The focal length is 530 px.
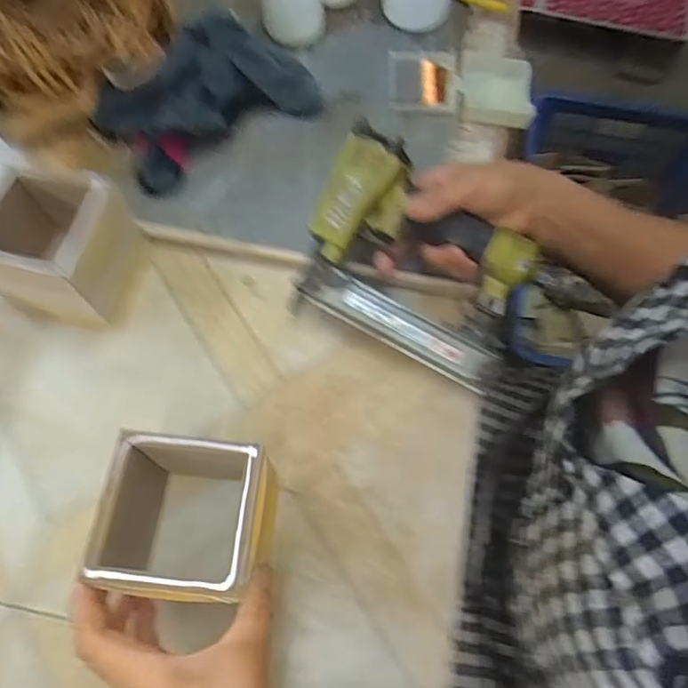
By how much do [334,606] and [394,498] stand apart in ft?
0.28

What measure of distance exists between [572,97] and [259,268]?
88.2cm

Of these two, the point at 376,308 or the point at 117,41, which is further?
the point at 117,41

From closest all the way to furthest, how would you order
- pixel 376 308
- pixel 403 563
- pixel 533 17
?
pixel 403 563 < pixel 376 308 < pixel 533 17

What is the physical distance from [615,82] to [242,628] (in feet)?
5.26

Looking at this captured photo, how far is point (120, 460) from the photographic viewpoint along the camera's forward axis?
318 millimetres

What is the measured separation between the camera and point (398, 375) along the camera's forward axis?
43.1 centimetres

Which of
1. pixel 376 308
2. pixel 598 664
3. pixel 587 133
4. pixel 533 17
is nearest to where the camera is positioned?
pixel 598 664

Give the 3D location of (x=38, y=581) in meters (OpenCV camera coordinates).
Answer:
(-0.215, 0.167, 0.369)

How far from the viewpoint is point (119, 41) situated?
0.49 metres

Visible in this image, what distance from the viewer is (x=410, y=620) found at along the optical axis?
0.36 meters

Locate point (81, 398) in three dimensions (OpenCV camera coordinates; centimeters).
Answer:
(-20.8, 4.3, 41.7)

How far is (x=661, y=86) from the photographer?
56.09 inches

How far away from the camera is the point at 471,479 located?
1.321 feet

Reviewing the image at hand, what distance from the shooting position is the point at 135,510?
1.216 feet

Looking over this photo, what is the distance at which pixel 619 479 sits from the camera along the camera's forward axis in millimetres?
236

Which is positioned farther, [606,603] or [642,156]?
[642,156]

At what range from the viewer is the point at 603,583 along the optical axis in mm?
240

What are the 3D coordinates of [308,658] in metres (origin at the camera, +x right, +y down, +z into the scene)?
(-0.024, 0.212, 0.355)

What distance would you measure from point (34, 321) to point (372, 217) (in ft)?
0.97

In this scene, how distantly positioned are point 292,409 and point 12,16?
0.42m

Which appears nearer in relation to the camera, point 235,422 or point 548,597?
point 548,597

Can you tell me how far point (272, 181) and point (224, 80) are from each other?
4.11 inches
